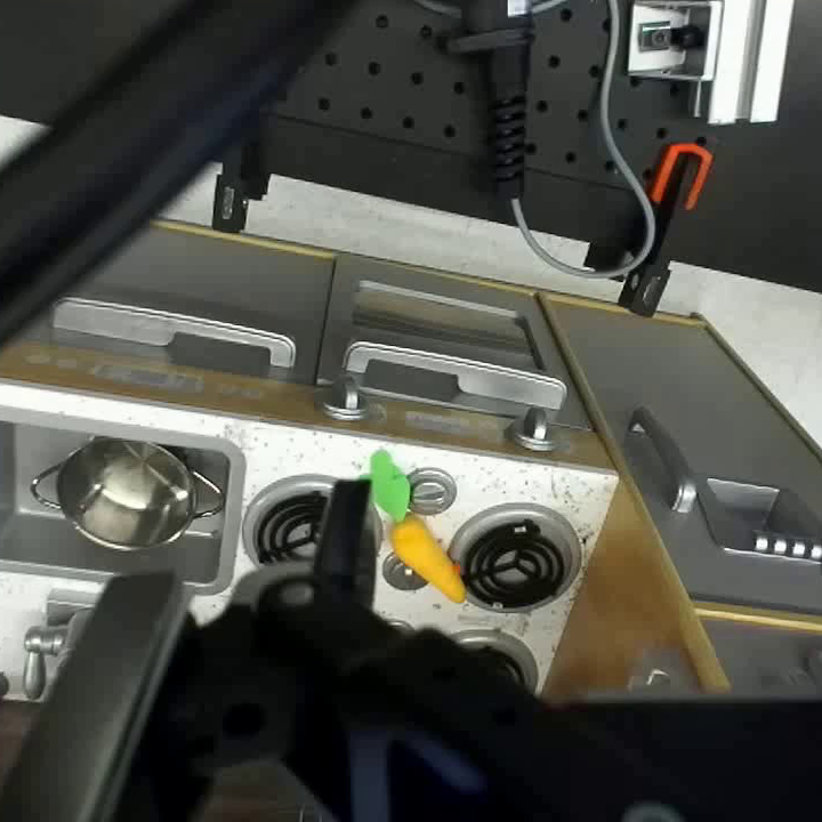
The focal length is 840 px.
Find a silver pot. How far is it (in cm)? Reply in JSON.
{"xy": [122, 483], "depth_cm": 81.1}
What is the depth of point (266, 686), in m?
0.103
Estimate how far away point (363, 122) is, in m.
0.496
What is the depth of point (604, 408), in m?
0.911
